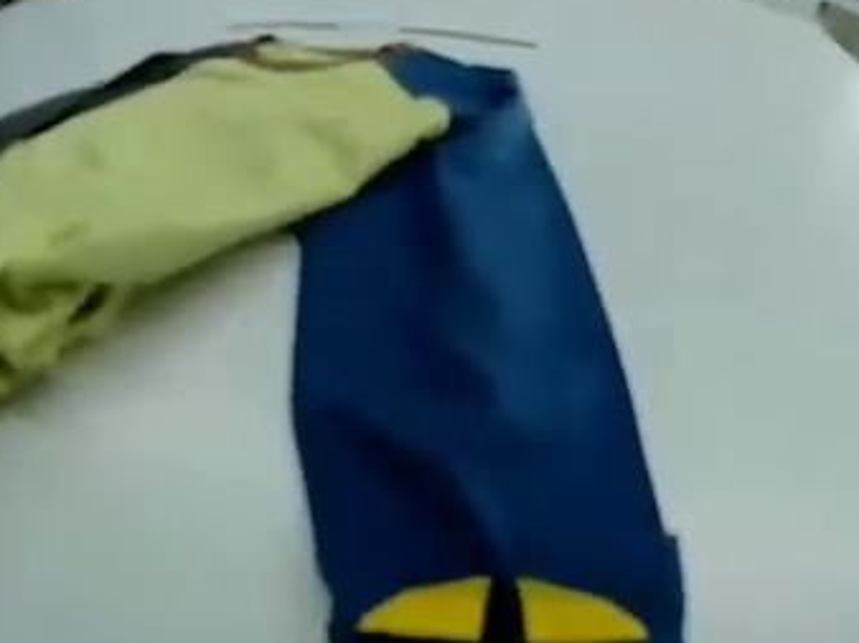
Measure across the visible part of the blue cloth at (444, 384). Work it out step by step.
True span: about 9.9 cm
Opposite edges: (294, 410), (615, 355)
Apparent span = sqrt((615 - 294)^2 + (410 - 355)^2) = 326 px
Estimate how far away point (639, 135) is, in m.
0.290
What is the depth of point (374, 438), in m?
0.137
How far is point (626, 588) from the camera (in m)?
0.114
